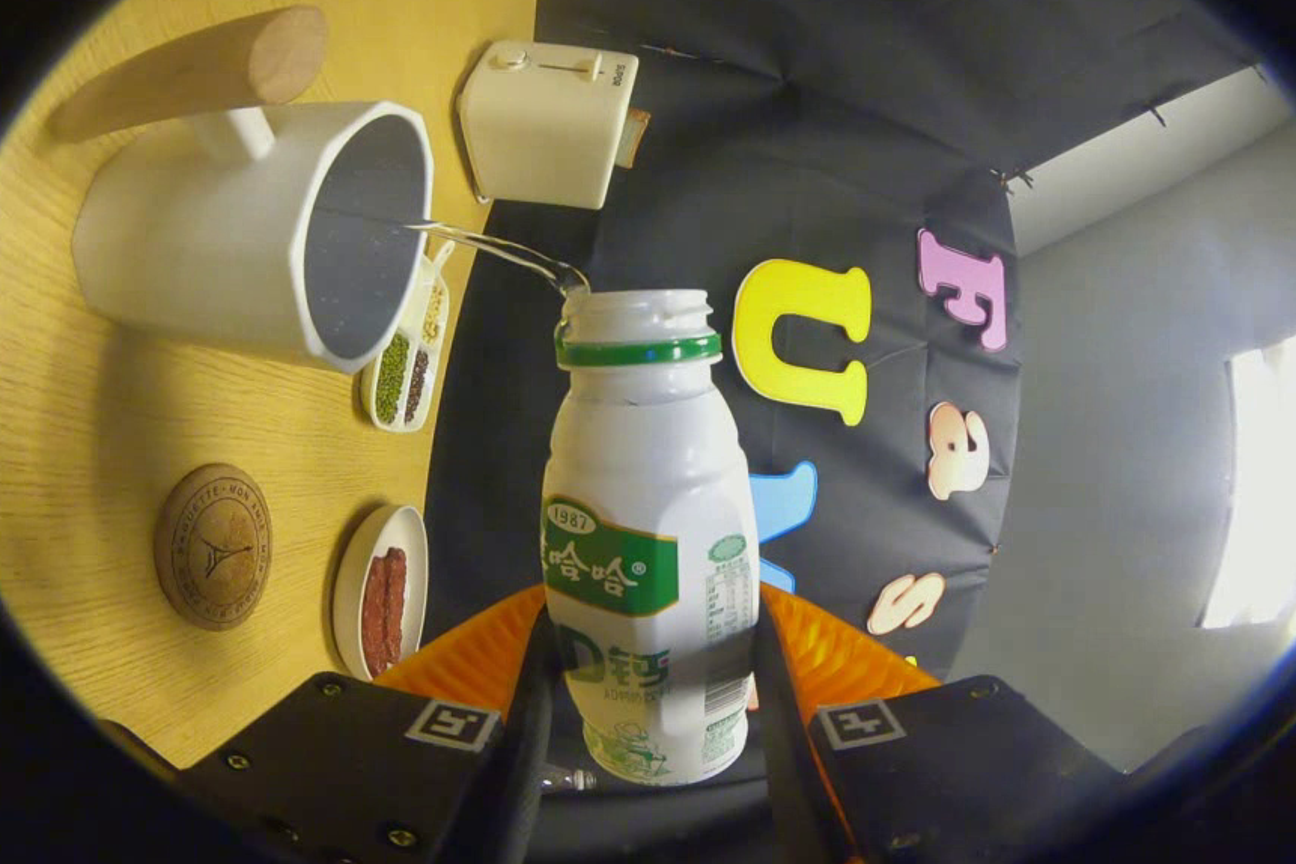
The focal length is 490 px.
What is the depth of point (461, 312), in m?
0.764
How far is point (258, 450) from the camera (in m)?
0.208
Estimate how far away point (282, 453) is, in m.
0.239
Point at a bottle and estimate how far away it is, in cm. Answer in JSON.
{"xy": [648, 535], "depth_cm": 9.3}
